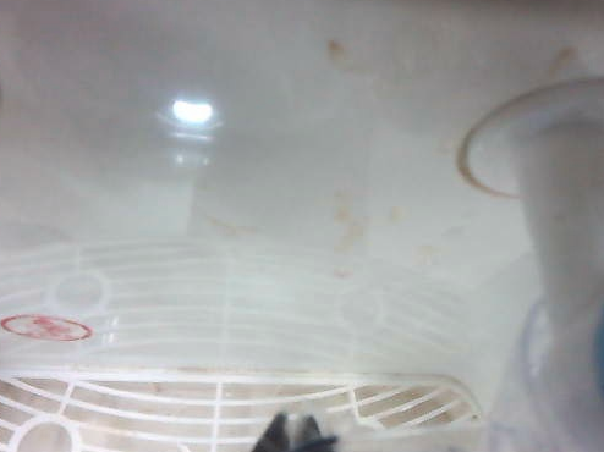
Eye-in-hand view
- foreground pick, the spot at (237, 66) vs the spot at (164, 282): the spot at (237, 66)
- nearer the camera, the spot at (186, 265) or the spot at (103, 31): the spot at (103, 31)
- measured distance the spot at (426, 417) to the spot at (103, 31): 8.2 in
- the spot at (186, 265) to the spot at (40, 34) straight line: 2.9 in
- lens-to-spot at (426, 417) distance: 9.3 in
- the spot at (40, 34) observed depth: 2.9 in
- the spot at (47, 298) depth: 6.2 in
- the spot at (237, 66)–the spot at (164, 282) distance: 3.3 in
